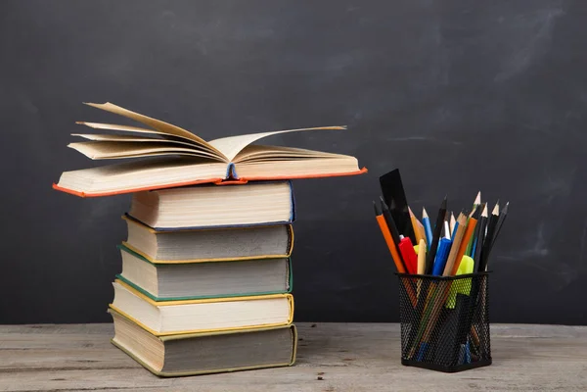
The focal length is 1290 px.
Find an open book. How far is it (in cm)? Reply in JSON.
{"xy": [188, 159], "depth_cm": 124.7}
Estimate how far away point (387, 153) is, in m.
1.48
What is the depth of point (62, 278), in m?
1.51
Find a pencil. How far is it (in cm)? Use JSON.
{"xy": [448, 271], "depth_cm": 120.8}
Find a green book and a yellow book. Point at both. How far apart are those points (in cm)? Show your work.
Green book: pixel (204, 278), depth: about 122.3 cm
Yellow book: pixel (204, 348), depth: about 121.6 cm
Gap in the image plane: about 6.5 cm
Depth gap = 122.3 - 121.6 = 0.7 cm
Total distance = sqrt(gap in the image plane^2 + depth gap^2) = sqrt(6.5^2 + 0.7^2) = 6.5 cm
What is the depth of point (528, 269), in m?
1.49
